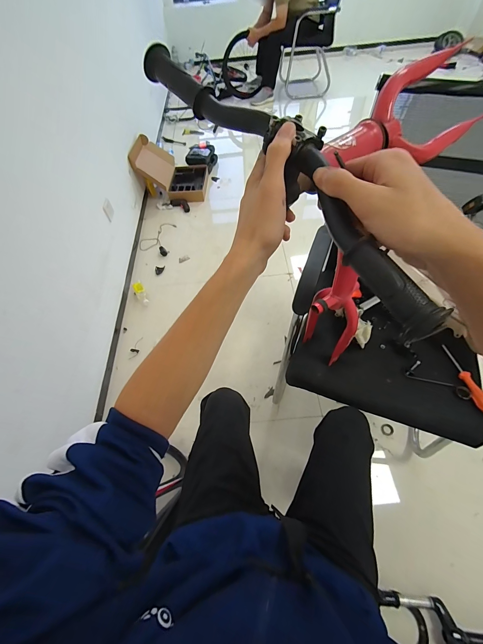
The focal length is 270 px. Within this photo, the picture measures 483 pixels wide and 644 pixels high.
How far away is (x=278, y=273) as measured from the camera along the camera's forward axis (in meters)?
1.478

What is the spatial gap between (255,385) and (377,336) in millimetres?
571

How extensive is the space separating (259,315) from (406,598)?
110.2 centimetres

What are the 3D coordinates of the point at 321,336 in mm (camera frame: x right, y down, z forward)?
(235, 42, 797)

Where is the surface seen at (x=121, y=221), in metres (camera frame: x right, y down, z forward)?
(-0.652, -0.549, 1.488)

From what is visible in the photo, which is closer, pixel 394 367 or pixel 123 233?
pixel 394 367

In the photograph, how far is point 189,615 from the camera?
0.721ft

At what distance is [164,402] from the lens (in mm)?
286

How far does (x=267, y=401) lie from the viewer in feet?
3.756

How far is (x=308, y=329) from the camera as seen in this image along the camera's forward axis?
0.756m

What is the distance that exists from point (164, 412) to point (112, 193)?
1486mm

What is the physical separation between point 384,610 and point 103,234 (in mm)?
1729

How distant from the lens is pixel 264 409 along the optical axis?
1134 mm

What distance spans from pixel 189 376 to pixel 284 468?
0.973m

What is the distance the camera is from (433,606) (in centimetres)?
77.3

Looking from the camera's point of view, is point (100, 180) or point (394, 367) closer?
point (394, 367)

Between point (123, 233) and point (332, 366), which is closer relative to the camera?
point (332, 366)

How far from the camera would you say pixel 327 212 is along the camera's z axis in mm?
244

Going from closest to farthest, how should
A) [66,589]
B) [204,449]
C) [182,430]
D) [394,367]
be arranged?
[66,589] → [204,449] → [394,367] → [182,430]

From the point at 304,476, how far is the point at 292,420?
0.529m

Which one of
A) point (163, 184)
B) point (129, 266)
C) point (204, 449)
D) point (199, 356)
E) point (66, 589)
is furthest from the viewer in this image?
point (163, 184)

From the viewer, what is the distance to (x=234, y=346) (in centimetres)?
128.2

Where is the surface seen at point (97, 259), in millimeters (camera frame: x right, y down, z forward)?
(-662, -287, 1252)
